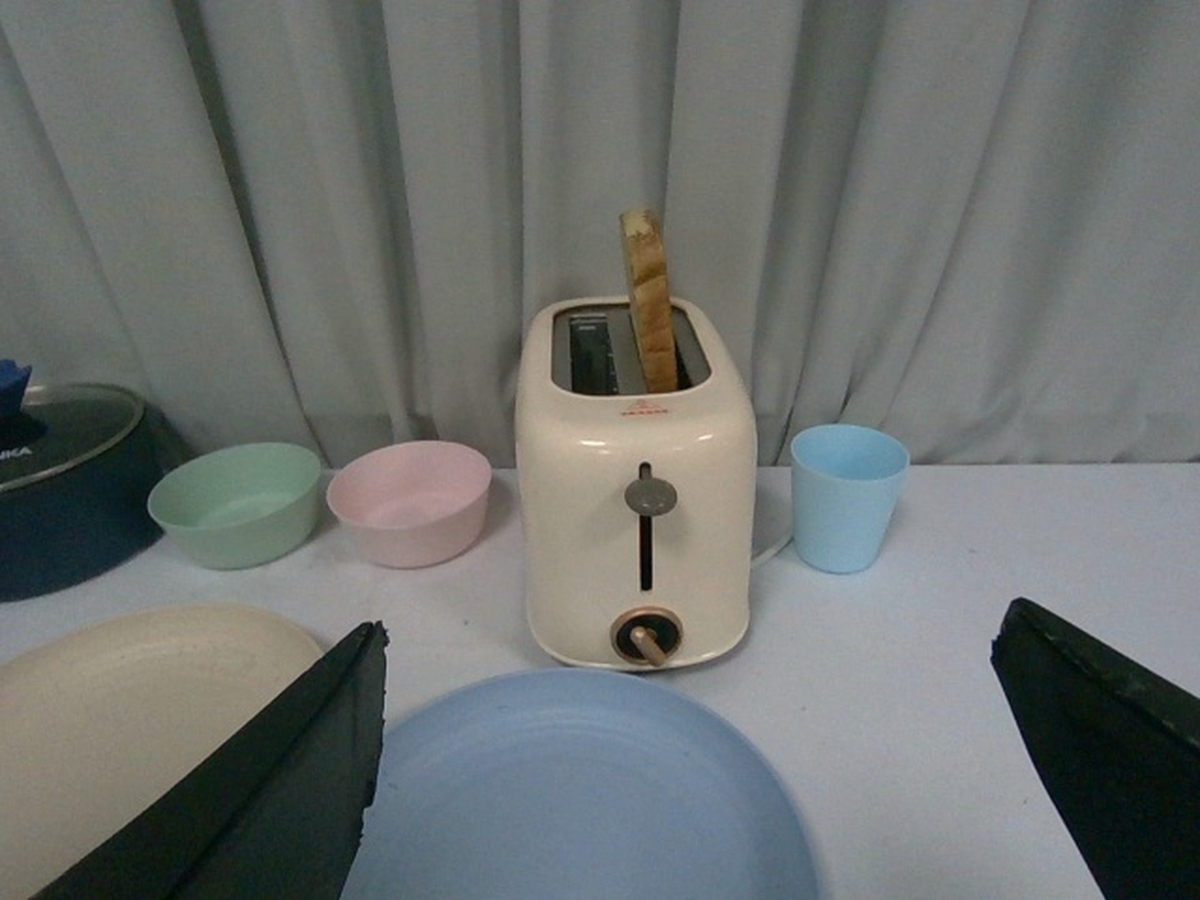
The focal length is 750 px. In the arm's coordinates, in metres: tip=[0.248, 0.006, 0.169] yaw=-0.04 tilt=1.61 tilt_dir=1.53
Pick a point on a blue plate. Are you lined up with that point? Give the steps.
Blue plate: at (552, 782)
Spot straight below the gripper: below the image
Gap right in the image ≈ -0.040 m
Gap up in the image ≈ 0.175 m
Image right, in the arm's axes = (cos(yaw), sin(yaw)) = (cos(-0.04), sin(-0.04)) = (0.999, -0.040)
Image up, in the arm's axes = (-sin(yaw), cos(yaw)) = (0.040, 0.999)
Move = gap right * image right + gap up * image up = -0.040 * (0.999, -0.040) + 0.175 * (0.040, 0.999) = (-0.033, 0.176) m
Target = tip + move = (0.248, 0.006) + (-0.033, 0.176) = (0.215, 0.182) m
Length of the move = sqrt((-0.033)^2 + 0.176^2) = 0.179 m
Lined up (within 0.02 m)? 0.179 >= 0.02, so no
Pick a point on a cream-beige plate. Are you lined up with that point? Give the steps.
Cream-beige plate: at (115, 707)
Spot straight below the gripper: below the image
Gap right in the image ≈ -0.291 m
Gap up in the image ≈ 0.226 m
Image right, in the arm's axes = (cos(yaw), sin(yaw)) = (cos(-0.04), sin(-0.04)) = (0.999, -0.040)
Image up, in the arm's axes = (-sin(yaw), cos(yaw)) = (0.040, 0.999)
Move = gap right * image right + gap up * image up = -0.291 * (0.999, -0.040) + 0.226 * (0.040, 0.999) = (-0.282, 0.237) m
Target = tip + move = (0.248, 0.006) + (-0.282, 0.237) = (-0.034, 0.243) m
Length of the move = sqrt((-0.282)^2 + 0.237^2) = 0.368 m
Lined up (within 0.02 m)? 0.368 >= 0.02, so no
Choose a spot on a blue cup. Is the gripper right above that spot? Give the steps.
Blue cup: at (831, 488)
Spot straight below the gripper: below the image
Gap right in the image ≈ 0.133 m
Gap up in the image ≈ 0.338 m
Image right, in the arm's axes = (cos(yaw), sin(yaw)) = (cos(-0.04), sin(-0.04)) = (0.999, -0.040)
Image up, in the arm's axes = (-sin(yaw), cos(yaw)) = (0.040, 0.999)
Move = gap right * image right + gap up * image up = 0.133 * (0.999, -0.040) + 0.338 * (0.040, 0.999) = (0.146, 0.332) m
Target = tip + move = (0.248, 0.006) + (0.146, 0.332) = (0.394, 0.338) m
Length of the move = sqrt(0.146^2 + 0.332^2) = 0.363 m
Lined up (within 0.02 m)? 0.363 >= 0.02, so no
